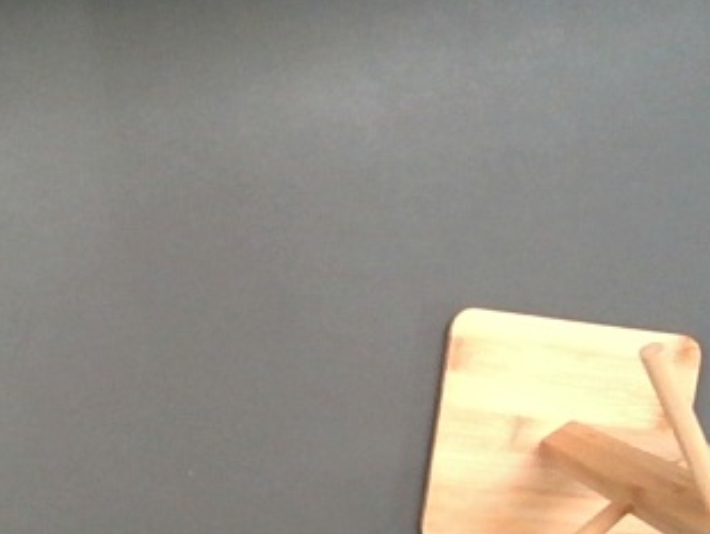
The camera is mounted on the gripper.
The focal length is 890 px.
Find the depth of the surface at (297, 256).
58.1 centimetres

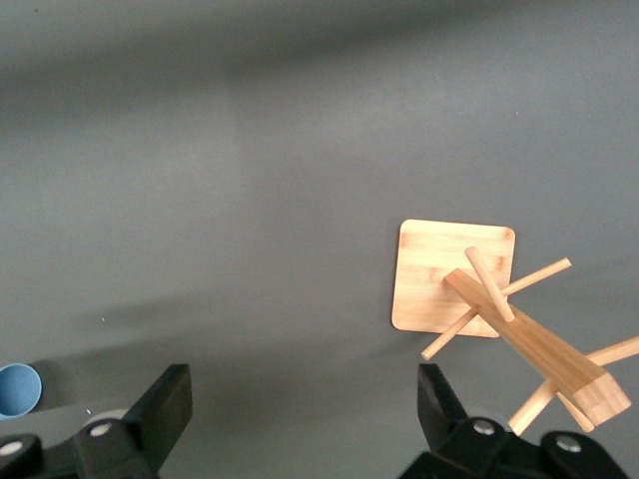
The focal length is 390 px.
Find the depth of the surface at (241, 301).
58.1 centimetres

